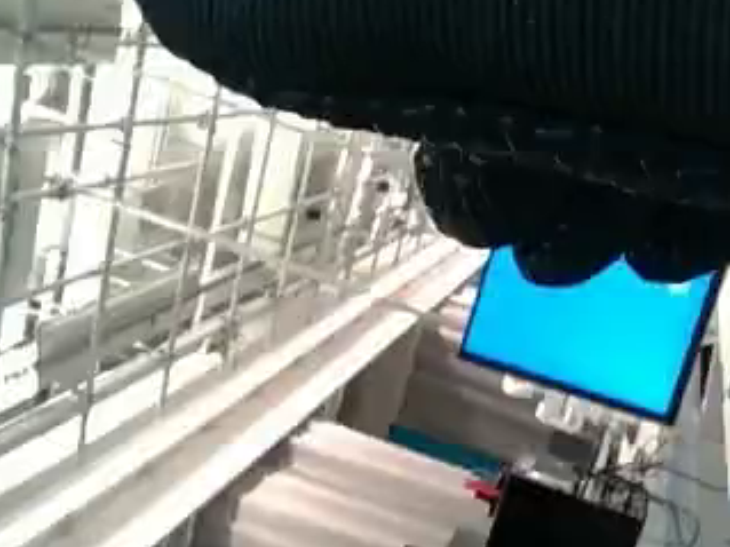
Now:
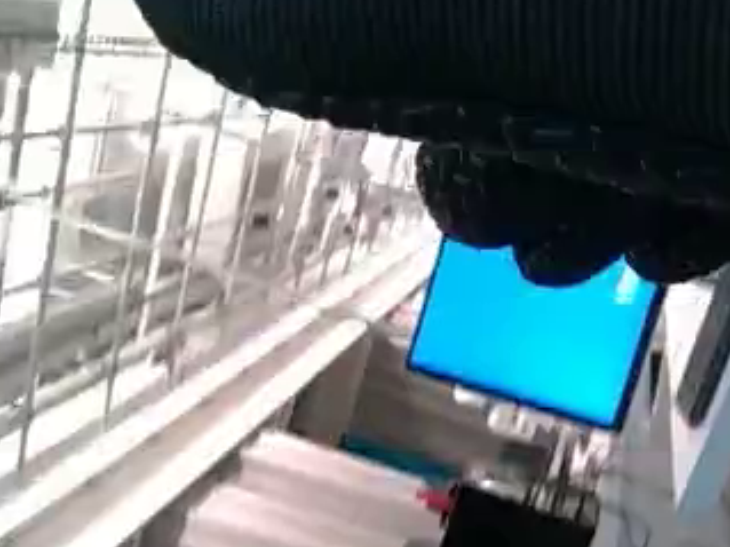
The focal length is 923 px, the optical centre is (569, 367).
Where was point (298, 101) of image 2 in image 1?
on the gripper
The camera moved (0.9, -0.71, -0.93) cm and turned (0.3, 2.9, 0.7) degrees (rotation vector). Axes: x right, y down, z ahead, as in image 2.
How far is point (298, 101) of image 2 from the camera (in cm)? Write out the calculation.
In image 1: it moves with the camera, so can't triangulate
Estimated depth ≈ 7.8 cm
